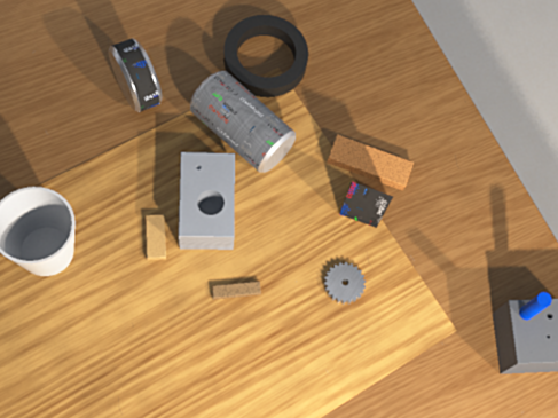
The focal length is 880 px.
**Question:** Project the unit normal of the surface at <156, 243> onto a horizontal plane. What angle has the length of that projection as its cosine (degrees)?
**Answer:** roughly 90 degrees

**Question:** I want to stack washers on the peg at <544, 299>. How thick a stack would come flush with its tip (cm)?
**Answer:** roughly 6.0 centimetres

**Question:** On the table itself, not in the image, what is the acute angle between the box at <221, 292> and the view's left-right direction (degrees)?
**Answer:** roughly 7 degrees

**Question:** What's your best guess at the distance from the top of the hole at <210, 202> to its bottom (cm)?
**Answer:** roughly 3.4 centimetres

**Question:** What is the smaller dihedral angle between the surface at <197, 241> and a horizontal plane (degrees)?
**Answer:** roughly 88 degrees

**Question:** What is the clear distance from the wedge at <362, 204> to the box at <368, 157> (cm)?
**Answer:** roughly 1.3 centimetres

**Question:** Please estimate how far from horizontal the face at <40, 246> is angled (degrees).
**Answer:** roughly 0 degrees

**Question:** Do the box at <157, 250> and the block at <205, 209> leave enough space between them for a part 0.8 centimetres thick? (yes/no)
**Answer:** yes

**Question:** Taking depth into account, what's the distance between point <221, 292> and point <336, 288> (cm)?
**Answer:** roughly 13.6 centimetres

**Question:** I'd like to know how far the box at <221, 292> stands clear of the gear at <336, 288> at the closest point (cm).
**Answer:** roughly 7.6 centimetres

